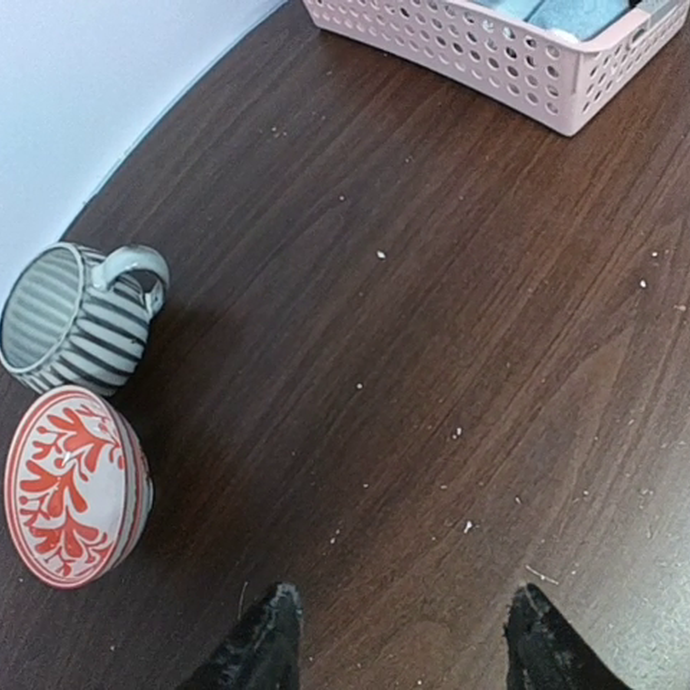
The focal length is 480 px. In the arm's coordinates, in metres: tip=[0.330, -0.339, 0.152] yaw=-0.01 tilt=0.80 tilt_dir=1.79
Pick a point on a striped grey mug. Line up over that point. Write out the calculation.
Striped grey mug: pixel (75, 319)
Where the gripper would land: (465, 564)
Error right in the picture: about -0.199 m
Error up in the picture: about 0.115 m
Picture right, in the arm's axes = (cos(yaw), sin(yaw)) = (cos(-0.01), sin(-0.01)) = (1.000, -0.010)
Picture up, in the arm's axes = (-sin(yaw), cos(yaw)) = (0.010, 1.000)
Move = error right * picture right + error up * picture up = -0.199 * (1.000, -0.010) + 0.115 * (0.010, 1.000) = (-0.198, 0.117) m
New position = tip + move = (0.330, -0.339) + (-0.198, 0.117) = (0.132, -0.222) m
Length of the move = sqrt((-0.198)^2 + 0.117^2) = 0.230 m
Lined up before the move (within 0.02 m)? 0.230 >= 0.02, so no
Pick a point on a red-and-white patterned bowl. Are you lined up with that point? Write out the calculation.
Red-and-white patterned bowl: pixel (78, 492)
Where the gripper would land: (465, 564)
Error right in the picture: about -0.241 m
Error up in the picture: about 0.024 m
Picture right, in the arm's axes = (cos(yaw), sin(yaw)) = (cos(-0.01), sin(-0.01)) = (1.000, -0.010)
Picture up, in the arm's axes = (-sin(yaw), cos(yaw)) = (0.010, 1.000)
Move = error right * picture right + error up * picture up = -0.241 * (1.000, -0.010) + 0.024 * (0.010, 1.000) = (-0.241, 0.026) m
New position = tip + move = (0.330, -0.339) + (-0.241, 0.026) = (0.089, -0.313) m
Length of the move = sqrt((-0.241)^2 + 0.026^2) = 0.242 m
Lined up (within 0.02 m)? 0.242 >= 0.02, so no
